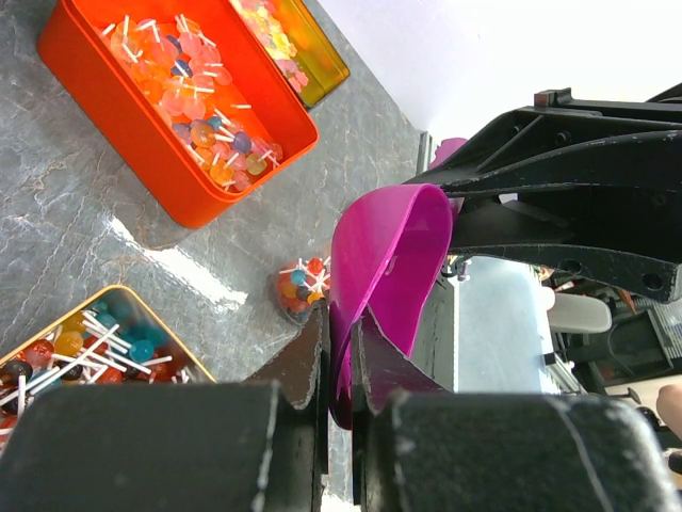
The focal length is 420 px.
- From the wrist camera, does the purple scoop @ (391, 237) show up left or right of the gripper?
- Right.
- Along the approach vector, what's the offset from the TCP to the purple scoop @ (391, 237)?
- 1.1 cm.
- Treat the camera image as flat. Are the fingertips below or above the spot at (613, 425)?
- Above.
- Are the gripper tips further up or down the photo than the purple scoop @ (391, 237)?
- Down.
